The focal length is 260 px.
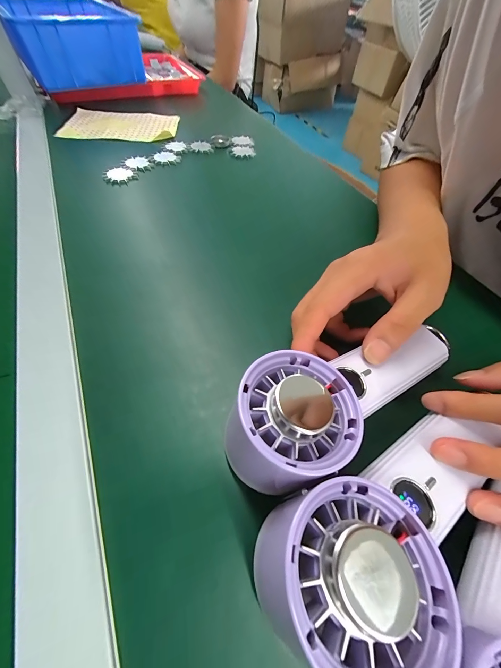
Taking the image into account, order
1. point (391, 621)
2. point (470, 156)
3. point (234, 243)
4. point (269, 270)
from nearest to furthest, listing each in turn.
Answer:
point (391, 621) → point (470, 156) → point (234, 243) → point (269, 270)

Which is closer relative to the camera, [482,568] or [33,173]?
[482,568]

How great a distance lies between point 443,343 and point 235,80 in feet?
3.671

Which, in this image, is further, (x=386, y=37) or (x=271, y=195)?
(x=386, y=37)

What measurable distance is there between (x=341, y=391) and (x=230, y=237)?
0.652 meters

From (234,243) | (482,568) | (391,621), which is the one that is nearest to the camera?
(391,621)

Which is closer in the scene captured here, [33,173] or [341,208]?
[33,173]

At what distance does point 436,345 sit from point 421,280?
0.194 ft

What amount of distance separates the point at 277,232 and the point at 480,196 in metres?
0.555

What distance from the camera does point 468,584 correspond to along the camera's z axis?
0.118m

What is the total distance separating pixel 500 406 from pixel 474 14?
267mm

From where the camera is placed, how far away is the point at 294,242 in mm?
810

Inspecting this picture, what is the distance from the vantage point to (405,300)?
171 millimetres

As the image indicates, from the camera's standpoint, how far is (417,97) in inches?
10.43

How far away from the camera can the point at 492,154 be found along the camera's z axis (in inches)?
8.56

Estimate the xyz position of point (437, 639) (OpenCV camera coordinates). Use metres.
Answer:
(0.064, 0.105, 0.088)

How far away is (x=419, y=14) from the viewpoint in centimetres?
45.7

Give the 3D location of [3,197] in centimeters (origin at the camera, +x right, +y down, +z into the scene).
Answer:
(-71.5, -39.5, 74.7)

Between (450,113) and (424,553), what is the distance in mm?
323

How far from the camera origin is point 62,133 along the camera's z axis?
15.95 inches

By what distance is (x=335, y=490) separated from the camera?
0.114m

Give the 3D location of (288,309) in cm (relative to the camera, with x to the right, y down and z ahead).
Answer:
(14.5, -9.2, 98.4)

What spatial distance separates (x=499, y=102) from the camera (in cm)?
19.2
